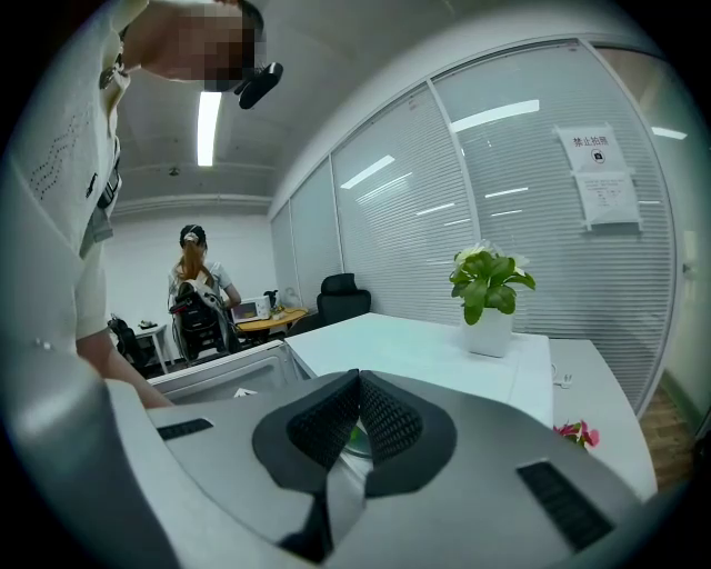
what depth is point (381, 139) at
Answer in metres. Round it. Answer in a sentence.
Point (381, 139) sits about 1.1 m away.
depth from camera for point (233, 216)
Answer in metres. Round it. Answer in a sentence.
It's roughly 2.9 m from the lens.
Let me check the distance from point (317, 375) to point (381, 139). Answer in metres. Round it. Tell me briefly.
Estimated: 1.6 m.
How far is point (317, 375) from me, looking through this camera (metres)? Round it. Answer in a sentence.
It's 0.2 m away.
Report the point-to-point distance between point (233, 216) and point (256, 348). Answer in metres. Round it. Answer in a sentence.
I get 3.8 m.
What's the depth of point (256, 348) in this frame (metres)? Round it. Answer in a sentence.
Point (256, 348) sits about 0.3 m away.
